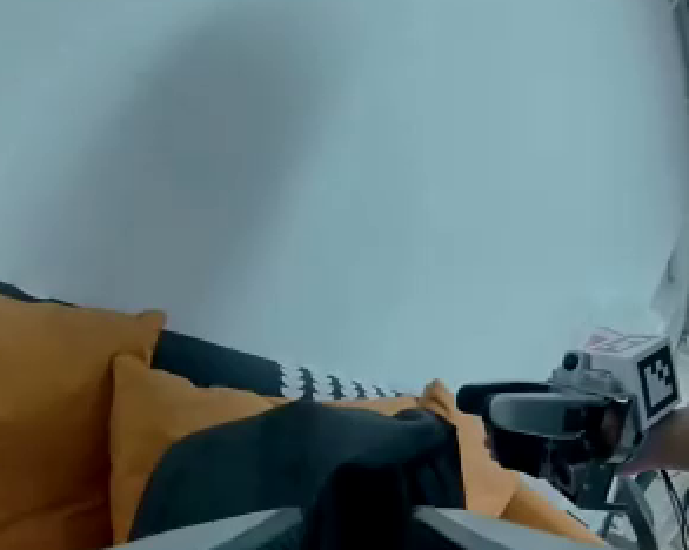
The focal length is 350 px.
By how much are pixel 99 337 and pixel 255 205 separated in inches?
11.34

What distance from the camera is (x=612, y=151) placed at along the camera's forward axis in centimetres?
114.4

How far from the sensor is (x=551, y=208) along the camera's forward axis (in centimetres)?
97.6

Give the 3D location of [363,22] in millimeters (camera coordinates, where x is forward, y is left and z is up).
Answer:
(539, -26, 417)

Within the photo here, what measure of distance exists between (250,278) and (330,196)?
7.31 inches

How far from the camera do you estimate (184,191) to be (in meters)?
0.460

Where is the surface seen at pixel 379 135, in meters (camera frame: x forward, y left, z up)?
(0.611, -0.059, 0.245)

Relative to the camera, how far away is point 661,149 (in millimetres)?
1479

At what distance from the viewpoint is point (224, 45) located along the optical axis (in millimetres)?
442

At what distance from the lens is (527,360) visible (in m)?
1.120

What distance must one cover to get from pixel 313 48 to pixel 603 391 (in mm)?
576

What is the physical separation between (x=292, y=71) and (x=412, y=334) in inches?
21.92

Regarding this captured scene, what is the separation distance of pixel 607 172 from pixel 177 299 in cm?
145.6

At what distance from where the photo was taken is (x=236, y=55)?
45.4 centimetres

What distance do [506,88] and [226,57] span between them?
0.623 metres

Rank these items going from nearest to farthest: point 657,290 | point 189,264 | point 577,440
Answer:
point 577,440
point 189,264
point 657,290

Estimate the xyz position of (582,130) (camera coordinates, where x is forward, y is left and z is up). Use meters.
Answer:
(0.985, -0.736, 0.487)

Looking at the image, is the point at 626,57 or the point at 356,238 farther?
the point at 626,57

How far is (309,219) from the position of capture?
57.4 cm

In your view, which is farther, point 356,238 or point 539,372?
point 539,372

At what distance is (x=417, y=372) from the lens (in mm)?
805

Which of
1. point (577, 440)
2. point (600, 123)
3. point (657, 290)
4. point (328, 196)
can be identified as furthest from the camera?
point (657, 290)

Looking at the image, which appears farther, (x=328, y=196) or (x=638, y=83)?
(x=638, y=83)
